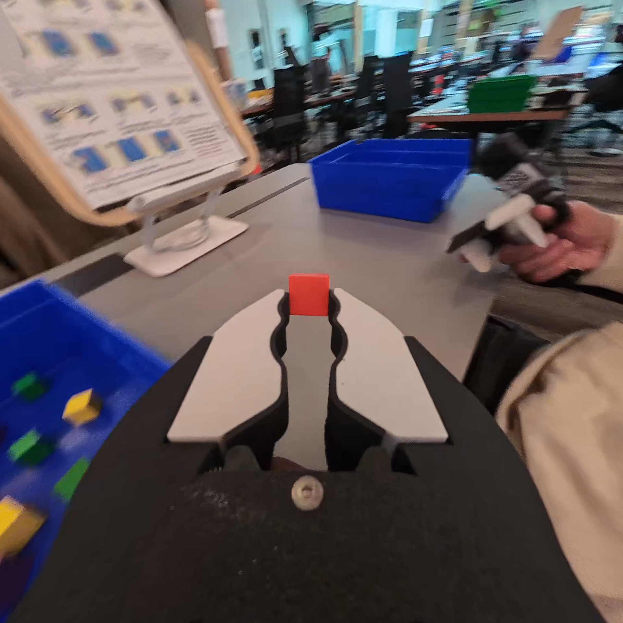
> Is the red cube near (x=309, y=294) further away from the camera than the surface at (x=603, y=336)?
Nope.
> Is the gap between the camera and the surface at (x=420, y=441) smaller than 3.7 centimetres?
Nope.
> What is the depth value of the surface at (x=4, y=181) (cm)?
The surface at (x=4, y=181) sits about 116.9 centimetres away.
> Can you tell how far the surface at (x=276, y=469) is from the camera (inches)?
Looks like 8.7 inches.
